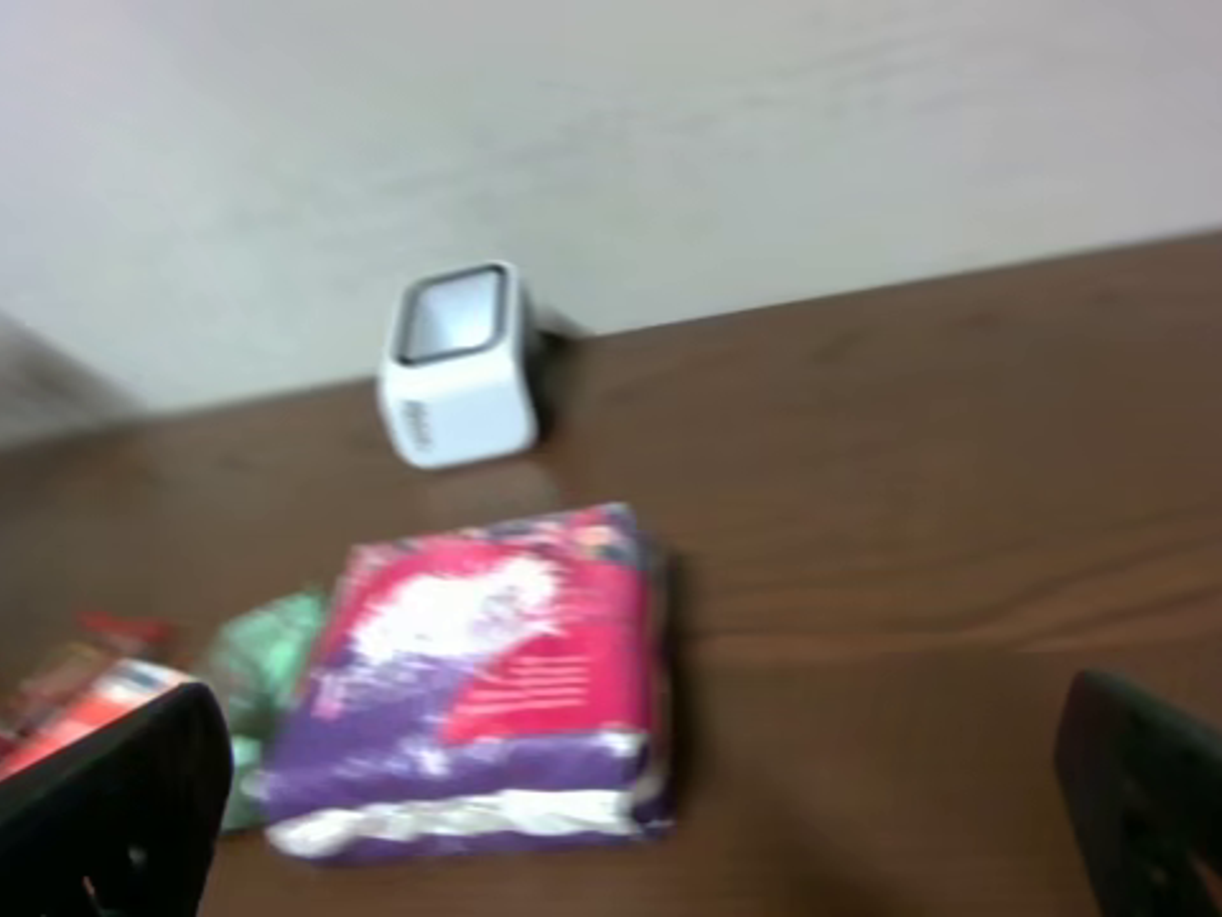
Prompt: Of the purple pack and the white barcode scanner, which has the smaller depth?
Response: The purple pack

